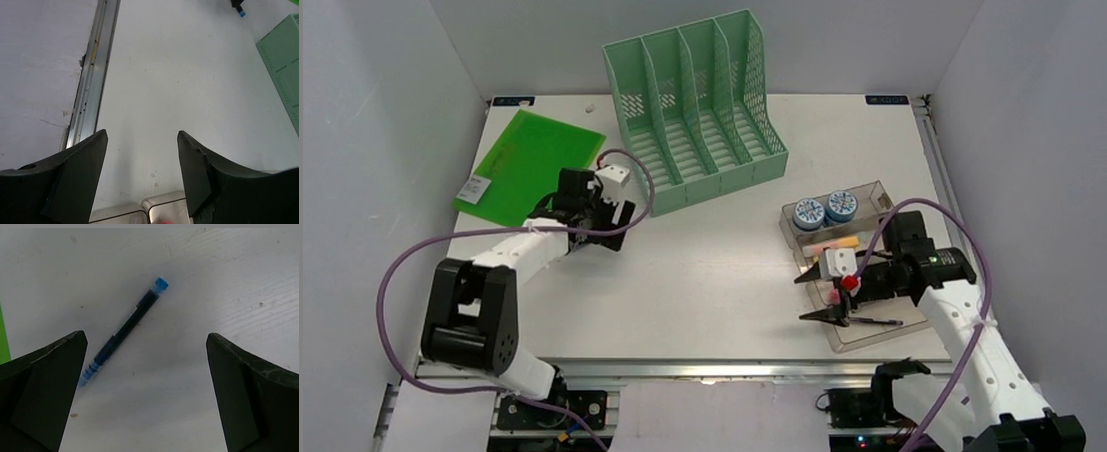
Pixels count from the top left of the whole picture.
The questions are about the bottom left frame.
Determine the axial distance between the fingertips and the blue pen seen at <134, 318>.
That'd be 27 mm.
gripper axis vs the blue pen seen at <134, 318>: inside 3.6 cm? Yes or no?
Yes
